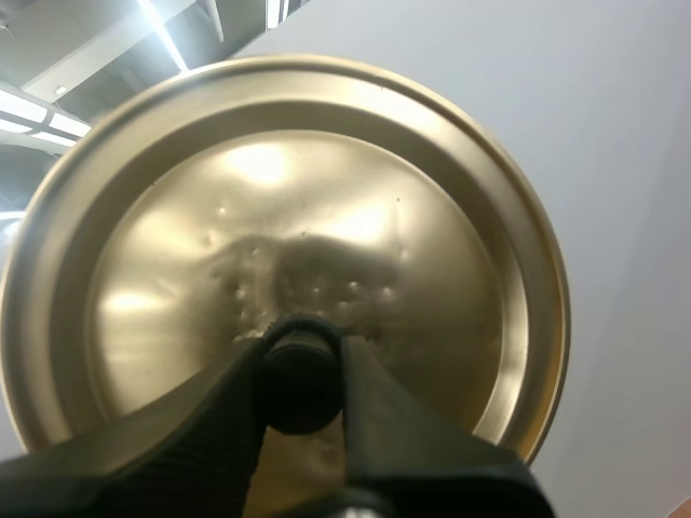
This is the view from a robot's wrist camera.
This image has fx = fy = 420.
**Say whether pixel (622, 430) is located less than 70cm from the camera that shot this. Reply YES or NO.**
YES

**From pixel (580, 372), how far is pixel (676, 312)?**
Estimated: 15.1cm.

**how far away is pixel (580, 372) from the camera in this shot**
50.8cm.

